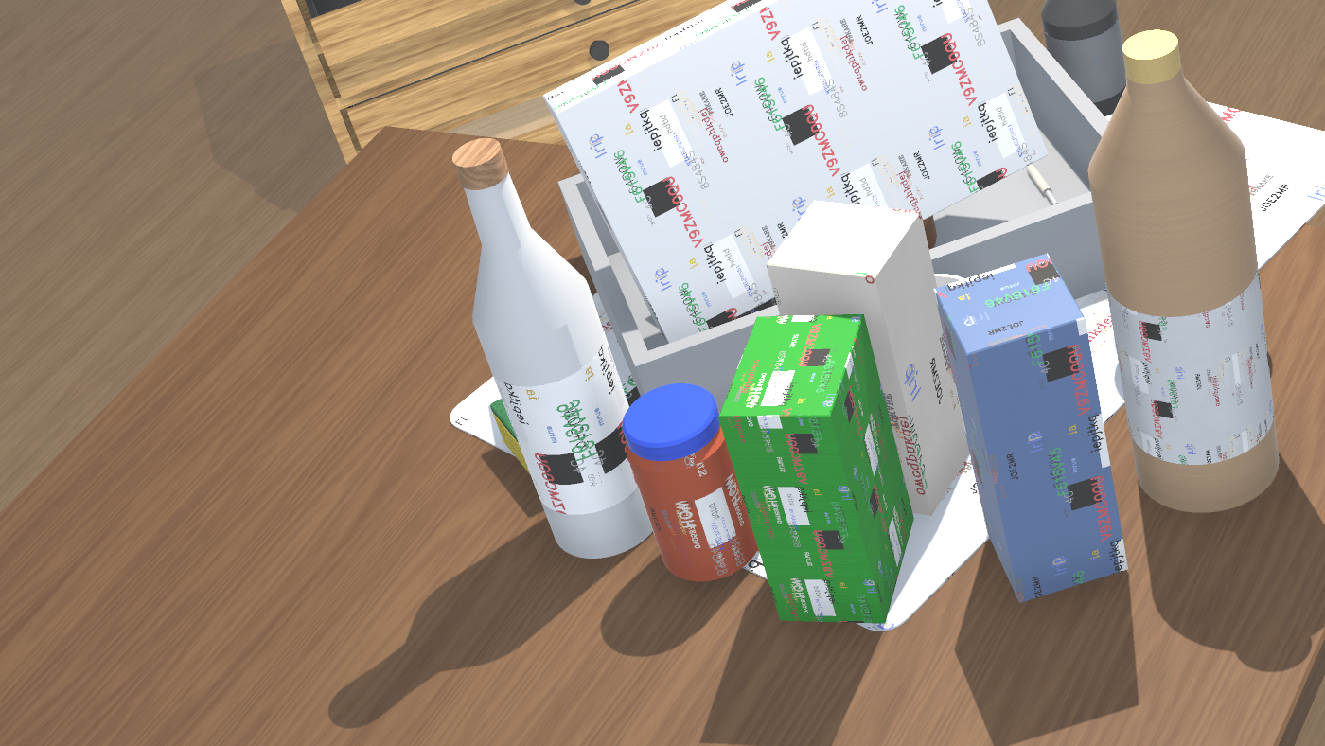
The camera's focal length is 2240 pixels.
**At what distance from the camera does the bottle at x=1183, y=288 appear?
Options: 1.28 m | 4.64 m | 2.43 m**
1.28 m

**What is the distance between the camera and the box at x=786, y=134?
Options: 3.12 m | 1.52 m | 0.74 m | 0.36 m**
1.52 m

**How far is the plug at x=1041, y=183 to the bottle at x=1183, y=288?
Options: 0.41 m | 0.70 m | 1.21 m | 2.07 m**
0.41 m

**Depth-wise, the spot at x=758, y=477 or the spot at x=305, y=255: which comes first?
Options: the spot at x=758, y=477 | the spot at x=305, y=255**
the spot at x=758, y=477

